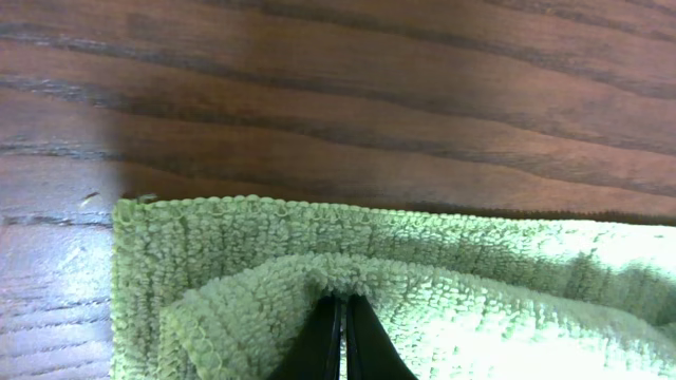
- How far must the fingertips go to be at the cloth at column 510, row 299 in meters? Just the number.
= 0.054
